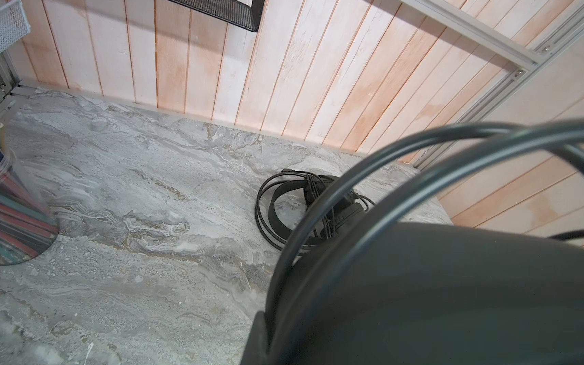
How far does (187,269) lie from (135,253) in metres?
0.08

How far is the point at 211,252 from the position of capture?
0.39 metres

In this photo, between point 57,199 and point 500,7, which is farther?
point 500,7

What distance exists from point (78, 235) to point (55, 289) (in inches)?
2.95

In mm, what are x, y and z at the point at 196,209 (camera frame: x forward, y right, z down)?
(425, -185, 49)

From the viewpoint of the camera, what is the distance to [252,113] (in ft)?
2.11

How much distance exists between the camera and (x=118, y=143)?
0.44 metres

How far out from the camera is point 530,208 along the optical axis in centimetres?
65.8

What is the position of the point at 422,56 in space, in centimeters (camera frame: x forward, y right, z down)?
(63.4, 32.8, -29.9)

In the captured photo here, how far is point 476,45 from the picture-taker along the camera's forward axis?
0.64m

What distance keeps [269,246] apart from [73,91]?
54.3cm

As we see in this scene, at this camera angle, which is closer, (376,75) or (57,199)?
(57,199)

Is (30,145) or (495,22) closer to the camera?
(30,145)

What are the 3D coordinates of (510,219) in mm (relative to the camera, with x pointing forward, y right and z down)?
(688, 597, 97)

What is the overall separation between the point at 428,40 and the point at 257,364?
2.429 feet

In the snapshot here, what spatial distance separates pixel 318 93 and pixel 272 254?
0.43 m

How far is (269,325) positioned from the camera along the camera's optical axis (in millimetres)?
80

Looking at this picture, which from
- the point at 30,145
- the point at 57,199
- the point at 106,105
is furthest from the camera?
the point at 106,105

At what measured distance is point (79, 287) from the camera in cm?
28.4

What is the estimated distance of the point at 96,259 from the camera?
0.31 meters

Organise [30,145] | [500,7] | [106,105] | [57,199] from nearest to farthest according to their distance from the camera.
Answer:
[57,199] → [30,145] → [106,105] → [500,7]

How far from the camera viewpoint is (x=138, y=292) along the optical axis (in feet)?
1.01

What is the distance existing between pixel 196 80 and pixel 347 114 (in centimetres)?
43.3
